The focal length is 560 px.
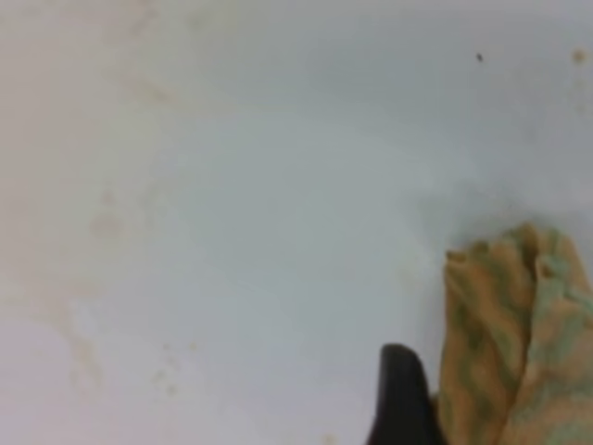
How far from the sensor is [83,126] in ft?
0.856

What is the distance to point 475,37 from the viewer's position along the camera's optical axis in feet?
0.833

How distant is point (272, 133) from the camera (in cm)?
25.5

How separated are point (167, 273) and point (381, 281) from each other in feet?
0.306

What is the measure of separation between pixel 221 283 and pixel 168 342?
0.112 feet

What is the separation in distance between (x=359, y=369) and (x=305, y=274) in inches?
1.80

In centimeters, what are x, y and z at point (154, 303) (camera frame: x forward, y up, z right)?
(24.7, -2.8, -5.8)

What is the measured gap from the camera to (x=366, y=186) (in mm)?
247

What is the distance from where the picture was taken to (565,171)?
9.45 inches

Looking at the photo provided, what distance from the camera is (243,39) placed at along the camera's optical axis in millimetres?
262

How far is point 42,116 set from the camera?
0.264 m

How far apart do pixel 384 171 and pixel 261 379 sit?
104 mm

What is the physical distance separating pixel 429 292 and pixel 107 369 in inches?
5.57

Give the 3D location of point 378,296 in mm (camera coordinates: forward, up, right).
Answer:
(240, -24, 39)

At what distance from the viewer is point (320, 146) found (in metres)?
0.252

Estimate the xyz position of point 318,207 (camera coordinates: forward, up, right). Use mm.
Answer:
(248, 14, 14)

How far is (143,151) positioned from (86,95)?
39 millimetres

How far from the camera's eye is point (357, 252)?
243mm
